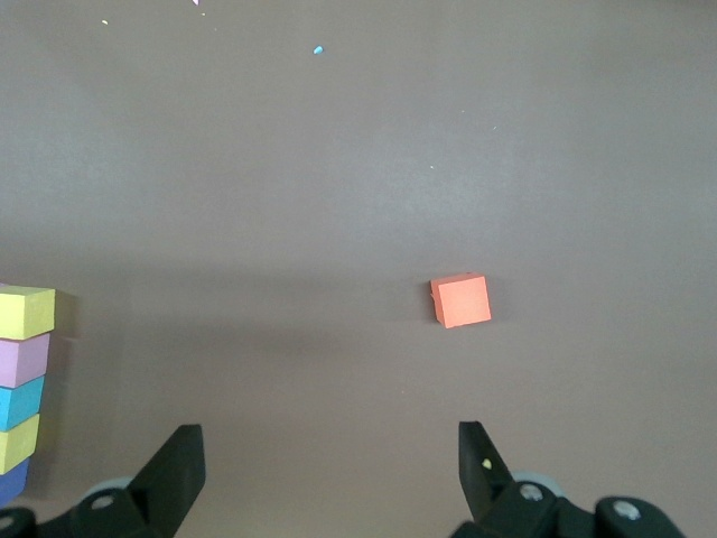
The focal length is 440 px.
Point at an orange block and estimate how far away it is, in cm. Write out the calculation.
Position in the image: (463, 299)
Edge pixels: (433, 305), (487, 295)
Span in the image = sqrt((487 - 433)^2 + (305 - 295)^2) = 55 px
Actual span ≈ 7.2 cm
Distance = focal length * actual span / span in the image = 440 * 7.2 / 55 = 57.6 cm
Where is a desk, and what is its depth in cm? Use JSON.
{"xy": [337, 168], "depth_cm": 60.3}
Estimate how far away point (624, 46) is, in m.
0.587
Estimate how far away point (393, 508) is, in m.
0.658
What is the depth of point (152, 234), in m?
0.611
